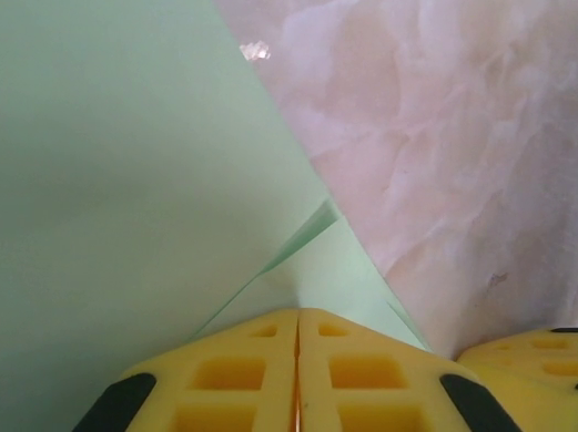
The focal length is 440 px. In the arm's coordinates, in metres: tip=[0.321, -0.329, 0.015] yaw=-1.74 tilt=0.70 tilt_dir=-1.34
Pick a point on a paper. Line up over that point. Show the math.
Paper: at (91, 122)
Going straight down, the gripper lands at: (297, 328)
Offset right in the image ≈ -0.037 m
Offset up in the image ≈ 0.046 m
Image right, in the arm's axes = (cos(yaw), sin(yaw)) = (cos(-1.74), sin(-1.74)) = (-0.168, -0.986)
Image up, in the arm's axes = (-sin(yaw), cos(yaw)) = (0.986, -0.168)
Move = offset right × image right + offset up × image up = -0.037 × (-0.168, -0.986) + 0.046 × (0.986, -0.168) = (0.052, 0.029) m
Target = tip + move = (0.321, -0.329) + (0.052, 0.029) = (0.373, -0.300) m
Length of the move = √(0.052² + 0.029²) = 0.060 m
Already lined up (within 0.02 m)? 0.060 ≥ 0.02, so no
